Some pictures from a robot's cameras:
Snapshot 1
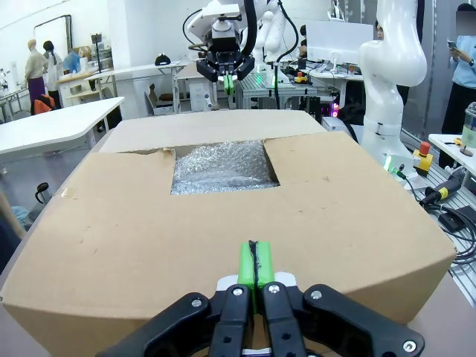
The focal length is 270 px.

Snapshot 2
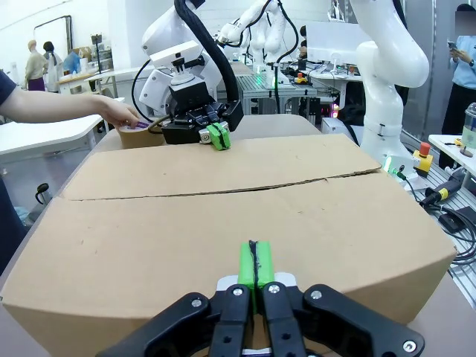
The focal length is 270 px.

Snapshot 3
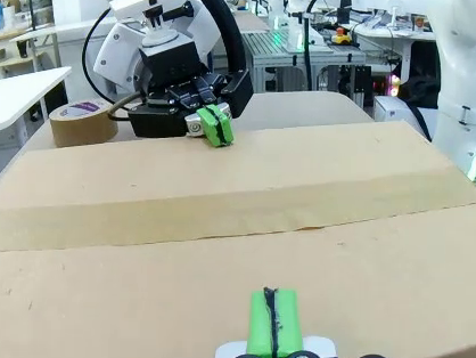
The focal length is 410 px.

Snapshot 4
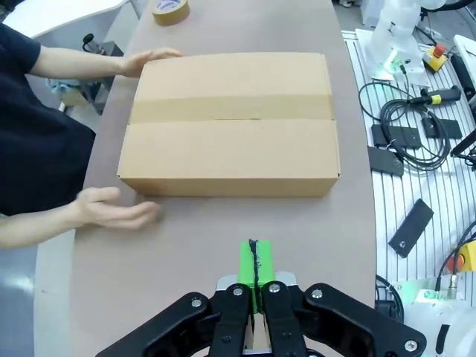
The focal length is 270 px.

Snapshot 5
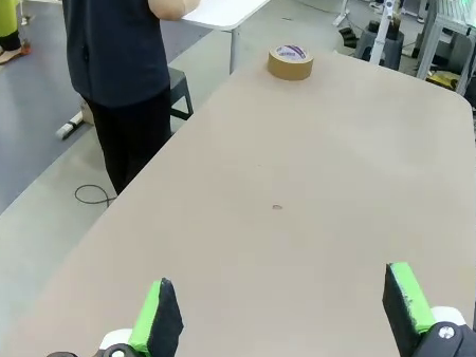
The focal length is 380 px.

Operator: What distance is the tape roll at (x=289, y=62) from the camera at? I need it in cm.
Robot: 84.9 cm
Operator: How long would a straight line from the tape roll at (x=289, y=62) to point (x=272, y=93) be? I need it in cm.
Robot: 8.8 cm
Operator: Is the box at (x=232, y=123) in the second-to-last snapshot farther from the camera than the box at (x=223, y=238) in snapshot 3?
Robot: yes
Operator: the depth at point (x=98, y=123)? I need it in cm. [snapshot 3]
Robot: 61.2 cm
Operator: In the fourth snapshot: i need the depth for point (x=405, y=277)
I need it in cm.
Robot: 52.9 cm
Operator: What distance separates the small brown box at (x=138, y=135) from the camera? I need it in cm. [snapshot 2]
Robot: 59.3 cm
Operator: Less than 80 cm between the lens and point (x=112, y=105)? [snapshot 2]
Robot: yes
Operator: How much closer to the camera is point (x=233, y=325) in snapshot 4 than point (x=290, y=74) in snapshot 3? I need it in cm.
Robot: 233.7 cm
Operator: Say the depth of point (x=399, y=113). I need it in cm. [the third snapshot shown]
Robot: 195.1 cm
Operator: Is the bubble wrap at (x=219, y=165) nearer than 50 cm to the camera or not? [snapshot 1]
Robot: yes
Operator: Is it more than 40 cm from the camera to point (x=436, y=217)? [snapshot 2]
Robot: yes
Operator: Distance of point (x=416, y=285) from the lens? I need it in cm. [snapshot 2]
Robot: 15.5 cm
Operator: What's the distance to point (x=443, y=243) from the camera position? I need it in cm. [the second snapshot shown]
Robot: 15.8 cm
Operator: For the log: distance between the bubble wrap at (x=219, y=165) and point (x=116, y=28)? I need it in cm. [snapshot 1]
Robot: 374.8 cm
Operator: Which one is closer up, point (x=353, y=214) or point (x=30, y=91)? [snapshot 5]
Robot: point (x=353, y=214)
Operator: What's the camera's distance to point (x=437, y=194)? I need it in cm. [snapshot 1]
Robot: 57.2 cm
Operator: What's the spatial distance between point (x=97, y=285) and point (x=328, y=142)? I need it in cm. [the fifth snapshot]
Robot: 49.5 cm
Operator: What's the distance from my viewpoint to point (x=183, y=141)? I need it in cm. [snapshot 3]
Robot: 34.2 cm
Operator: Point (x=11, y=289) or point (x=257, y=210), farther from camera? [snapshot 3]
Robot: point (x=257, y=210)
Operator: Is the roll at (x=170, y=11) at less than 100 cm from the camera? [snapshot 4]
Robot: yes
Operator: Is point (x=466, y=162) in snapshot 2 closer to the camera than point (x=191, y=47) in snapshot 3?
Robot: no
